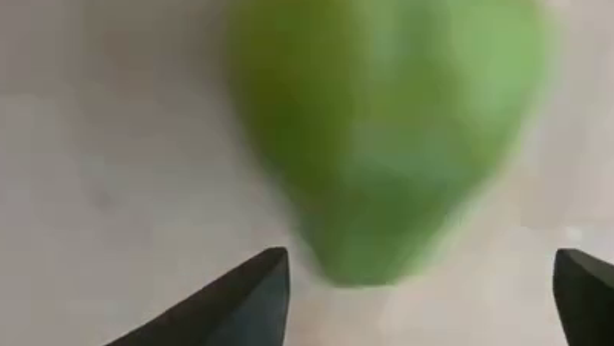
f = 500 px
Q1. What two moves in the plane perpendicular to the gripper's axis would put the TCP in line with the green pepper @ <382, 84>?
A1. 0.009 m to the left, 0.032 m up.

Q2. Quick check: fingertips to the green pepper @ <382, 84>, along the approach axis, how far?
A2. 0.054 m.

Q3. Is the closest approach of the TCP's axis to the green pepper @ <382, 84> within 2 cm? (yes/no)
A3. No.

